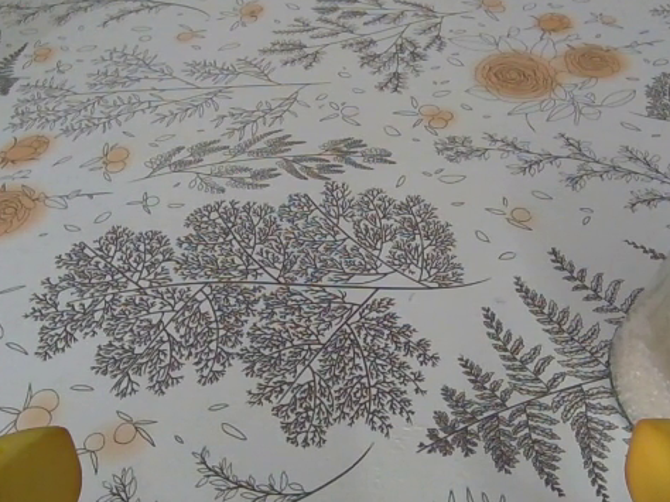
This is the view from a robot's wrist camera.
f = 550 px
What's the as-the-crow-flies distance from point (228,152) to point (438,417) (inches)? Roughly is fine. 6 inches
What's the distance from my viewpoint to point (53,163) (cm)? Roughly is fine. 25 centimeters
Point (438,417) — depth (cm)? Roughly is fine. 17 centimeters
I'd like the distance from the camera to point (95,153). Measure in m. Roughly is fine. 0.25 meters
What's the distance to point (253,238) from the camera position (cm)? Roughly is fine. 21 centimeters
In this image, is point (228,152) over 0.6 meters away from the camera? No
